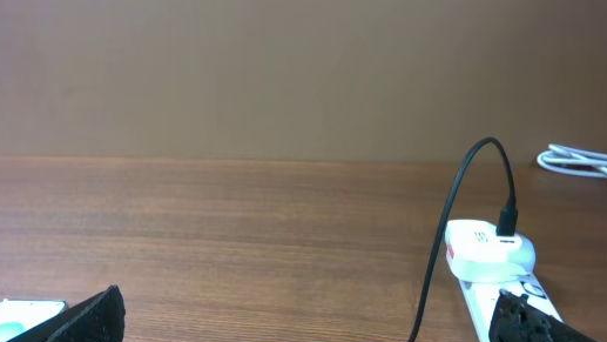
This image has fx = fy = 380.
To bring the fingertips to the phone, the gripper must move 261 millimeters left, 184 millimeters down and 175 millimeters forward.
